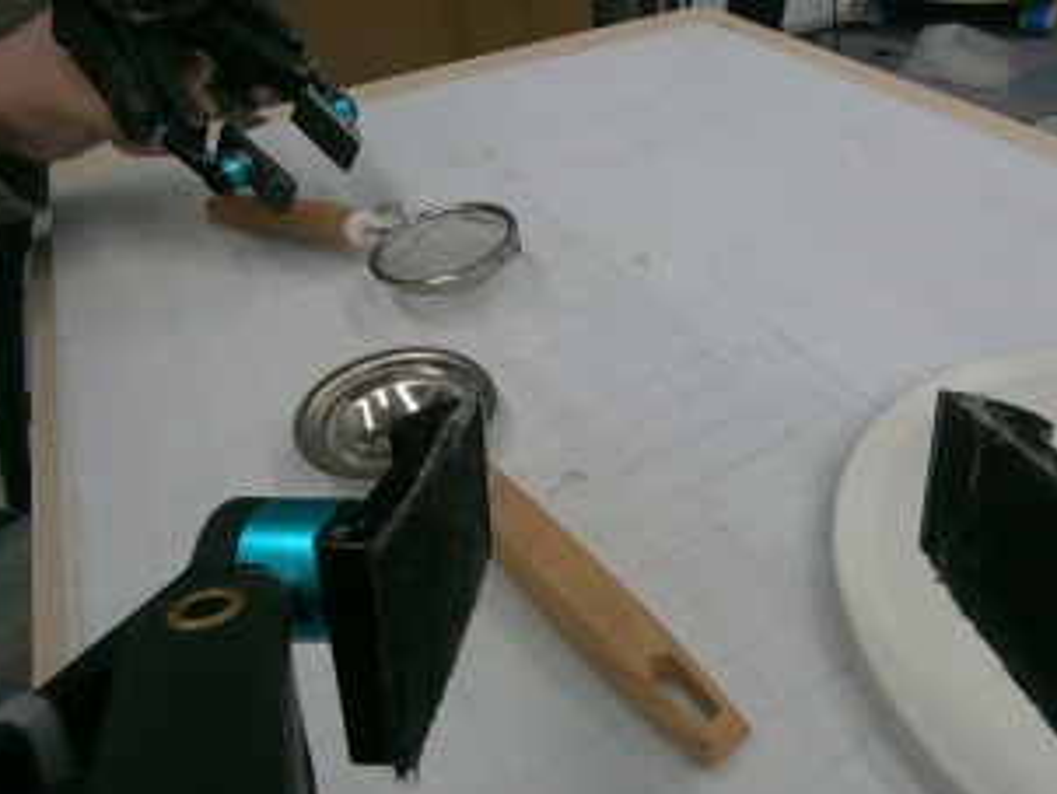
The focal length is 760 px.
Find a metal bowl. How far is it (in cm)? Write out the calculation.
Position in the image: (400, 379)
Edges: (301, 450), (473, 364)
Span in the image = √((473 - 301)² + (450 - 364)²) = 192 px
Physical span ≈ 7.1 cm
Depth = focal length · physical span / span in the image = 760 · 7.1 / 192 = 28.1 cm
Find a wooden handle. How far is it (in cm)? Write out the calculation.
Position in the image: (589, 606)
Edges: (574, 647), (628, 592)
Span in the image = √((628 - 574)² + (647 - 592)²) = 77 px
Physical span ≈ 2.1 cm
Depth = focal length · physical span / span in the image = 760 · 2.1 / 77 = 20.7 cm
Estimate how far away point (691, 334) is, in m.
0.328
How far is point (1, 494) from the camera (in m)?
1.164
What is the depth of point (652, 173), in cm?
44.5
